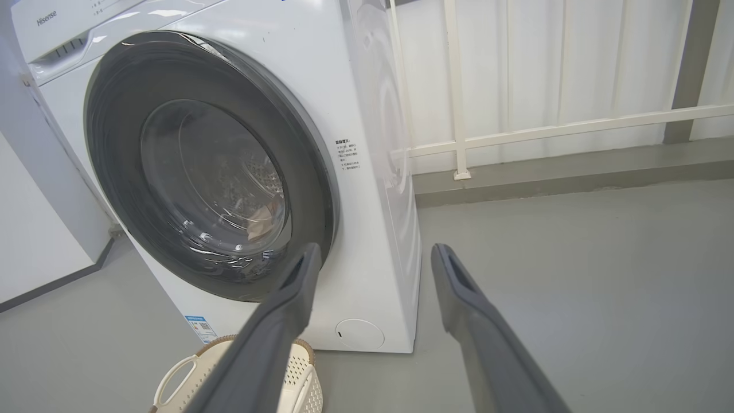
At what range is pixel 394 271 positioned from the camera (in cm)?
47.7

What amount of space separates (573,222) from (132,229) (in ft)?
3.848

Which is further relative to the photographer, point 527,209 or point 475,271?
point 527,209

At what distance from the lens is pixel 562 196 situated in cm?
104.4

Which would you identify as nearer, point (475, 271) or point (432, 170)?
point (475, 271)

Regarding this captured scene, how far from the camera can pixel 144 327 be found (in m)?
0.860

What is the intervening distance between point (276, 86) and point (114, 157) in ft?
1.173

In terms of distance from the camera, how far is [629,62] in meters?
0.918

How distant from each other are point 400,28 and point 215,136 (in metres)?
0.825

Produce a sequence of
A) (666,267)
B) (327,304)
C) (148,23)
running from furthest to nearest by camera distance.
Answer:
(666,267), (327,304), (148,23)

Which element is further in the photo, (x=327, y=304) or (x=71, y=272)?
(x=71, y=272)

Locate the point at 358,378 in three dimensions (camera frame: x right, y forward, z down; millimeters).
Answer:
(-17, 571, 357)

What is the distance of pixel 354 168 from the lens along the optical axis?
0.403 metres

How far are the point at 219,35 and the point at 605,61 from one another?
1211 millimetres

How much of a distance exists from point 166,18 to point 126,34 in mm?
80

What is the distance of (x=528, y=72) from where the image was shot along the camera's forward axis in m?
0.998

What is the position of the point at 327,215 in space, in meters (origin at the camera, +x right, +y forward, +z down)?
(-0.056, 0.410, 0.014)

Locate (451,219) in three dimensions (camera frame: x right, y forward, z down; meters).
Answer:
(0.325, 1.059, 0.052)

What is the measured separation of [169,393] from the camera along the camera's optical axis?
662 mm

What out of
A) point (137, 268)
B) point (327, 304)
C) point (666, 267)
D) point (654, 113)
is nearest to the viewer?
point (327, 304)

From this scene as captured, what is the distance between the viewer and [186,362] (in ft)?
1.771

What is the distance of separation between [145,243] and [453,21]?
1.071 metres

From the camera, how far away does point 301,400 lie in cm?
43.2
